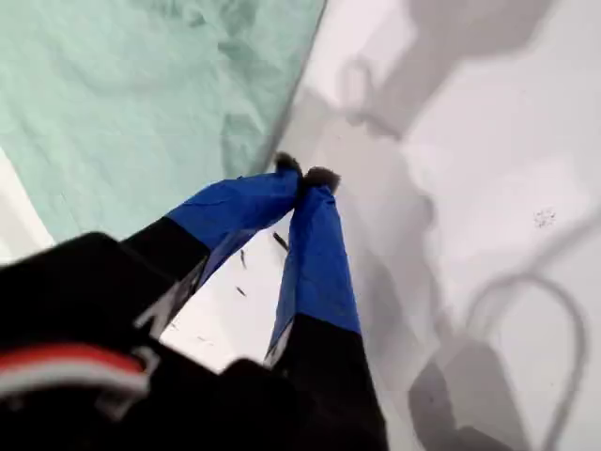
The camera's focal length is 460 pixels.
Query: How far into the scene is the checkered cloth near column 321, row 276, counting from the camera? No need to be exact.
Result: not in the image
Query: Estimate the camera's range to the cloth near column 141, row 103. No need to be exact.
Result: roughly 25 cm
